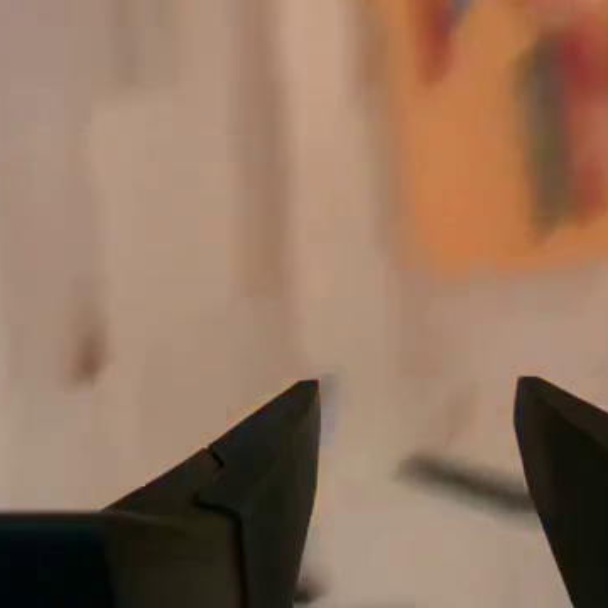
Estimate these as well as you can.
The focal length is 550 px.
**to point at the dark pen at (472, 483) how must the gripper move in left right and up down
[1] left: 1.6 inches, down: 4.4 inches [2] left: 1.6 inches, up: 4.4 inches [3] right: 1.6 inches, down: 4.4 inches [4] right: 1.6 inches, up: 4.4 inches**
3

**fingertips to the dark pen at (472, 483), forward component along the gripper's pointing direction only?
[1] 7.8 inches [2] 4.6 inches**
2

